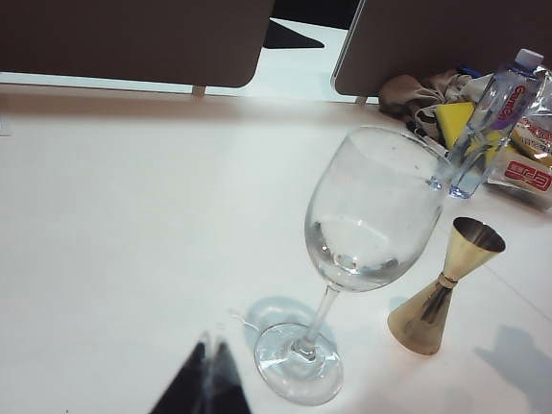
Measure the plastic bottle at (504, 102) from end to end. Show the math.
Real size ≈ 23.5 cm
Edges: (452, 195), (533, 52)
Apparent size = sqrt((533 - 452)^2 + (195 - 52)^2) = 164 px
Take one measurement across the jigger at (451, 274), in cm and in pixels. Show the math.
Real size ≈ 13.2 cm
Edges: (405, 345), (484, 225)
Apparent size = sqrt((484 - 405)^2 + (345 - 225)^2) = 144 px
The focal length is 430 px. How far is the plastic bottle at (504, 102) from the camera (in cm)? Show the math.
Distance from the camera = focal length * real size / apparent size = 430 * 23.5 / 164 = 61.6 cm
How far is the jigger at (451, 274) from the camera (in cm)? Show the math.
Distance from the camera = focal length * real size / apparent size = 430 * 13.2 / 144 = 39.4 cm
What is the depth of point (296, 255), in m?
0.476
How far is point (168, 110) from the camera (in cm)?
70.3
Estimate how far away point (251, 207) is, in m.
0.532
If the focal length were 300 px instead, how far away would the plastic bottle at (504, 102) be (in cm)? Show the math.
Distance from the camera = focal length * real size / apparent size = 300 * 23.5 / 164 = 43.0 cm
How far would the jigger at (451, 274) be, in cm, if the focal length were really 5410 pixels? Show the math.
Distance from the camera = focal length * real size / apparent size = 5410 * 13.2 / 144 = 495.9 cm
